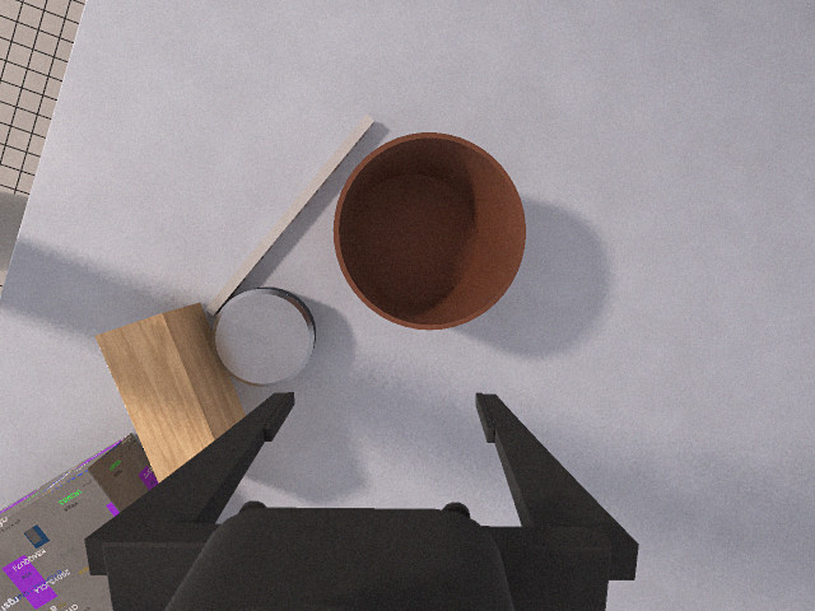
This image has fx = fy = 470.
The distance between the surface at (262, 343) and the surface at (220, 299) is 5.6 cm.
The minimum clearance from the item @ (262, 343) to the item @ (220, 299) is 0.4 cm.
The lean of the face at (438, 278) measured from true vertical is 90 deg.
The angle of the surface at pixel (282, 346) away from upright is 90 deg.
